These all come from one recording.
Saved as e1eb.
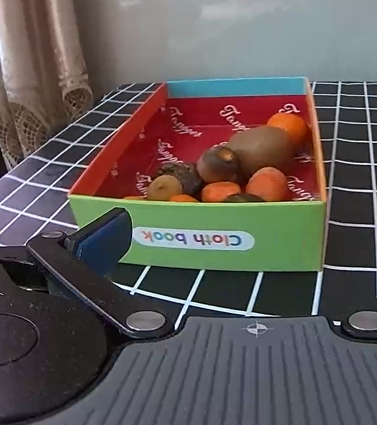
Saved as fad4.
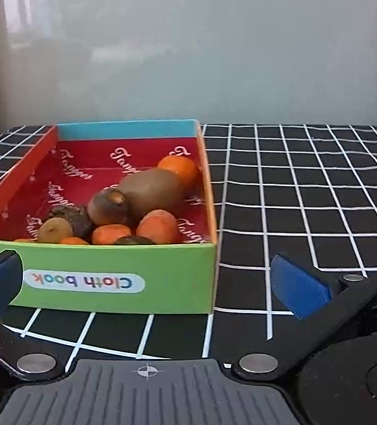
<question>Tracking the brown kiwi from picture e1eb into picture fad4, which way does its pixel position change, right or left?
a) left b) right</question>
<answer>a) left</answer>
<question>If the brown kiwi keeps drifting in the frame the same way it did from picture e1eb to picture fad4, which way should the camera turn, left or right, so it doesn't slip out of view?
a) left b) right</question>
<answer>a) left</answer>
